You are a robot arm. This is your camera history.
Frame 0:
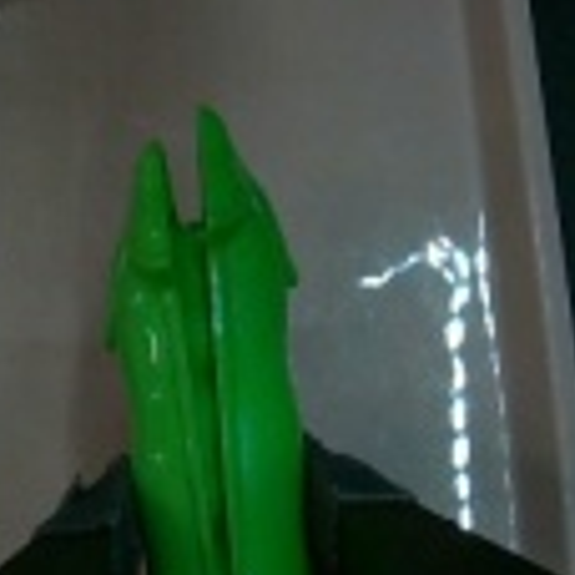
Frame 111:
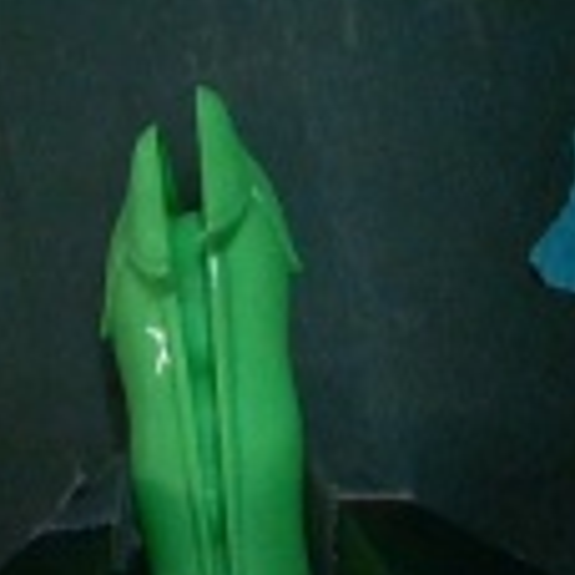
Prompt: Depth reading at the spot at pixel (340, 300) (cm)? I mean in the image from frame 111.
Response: 15 cm.

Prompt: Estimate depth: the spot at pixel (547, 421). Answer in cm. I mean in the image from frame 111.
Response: 15 cm.

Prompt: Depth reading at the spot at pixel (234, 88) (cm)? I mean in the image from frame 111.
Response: 16 cm.

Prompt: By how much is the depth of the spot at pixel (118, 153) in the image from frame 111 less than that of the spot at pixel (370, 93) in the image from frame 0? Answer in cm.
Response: 3 cm.

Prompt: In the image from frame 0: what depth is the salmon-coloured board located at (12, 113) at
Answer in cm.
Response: 18 cm.

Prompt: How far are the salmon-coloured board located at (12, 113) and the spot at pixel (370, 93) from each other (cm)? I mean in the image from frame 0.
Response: 8 cm.

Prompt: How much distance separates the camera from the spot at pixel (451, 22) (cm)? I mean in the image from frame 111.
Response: 16 cm.

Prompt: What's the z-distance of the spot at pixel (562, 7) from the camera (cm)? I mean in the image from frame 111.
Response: 16 cm.

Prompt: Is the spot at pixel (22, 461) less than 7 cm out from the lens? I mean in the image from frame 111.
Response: No.

